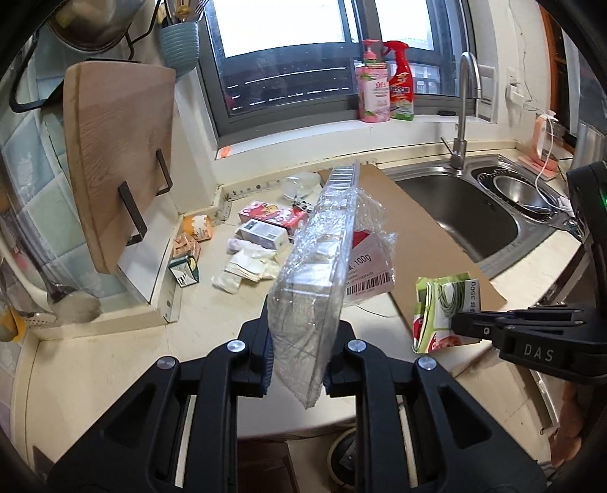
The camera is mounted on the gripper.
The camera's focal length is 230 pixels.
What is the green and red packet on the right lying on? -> A flat piece of brown cardboard
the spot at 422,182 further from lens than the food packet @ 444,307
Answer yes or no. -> yes
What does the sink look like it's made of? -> Stainless steel
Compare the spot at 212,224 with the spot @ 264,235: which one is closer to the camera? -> spot @ 264,235
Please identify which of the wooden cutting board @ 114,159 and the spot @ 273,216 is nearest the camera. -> wooden cutting board
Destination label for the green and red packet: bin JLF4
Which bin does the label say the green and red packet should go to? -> The green and red packet should go to bin JLF4.
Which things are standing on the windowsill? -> A pink bottle and a red spray bottle
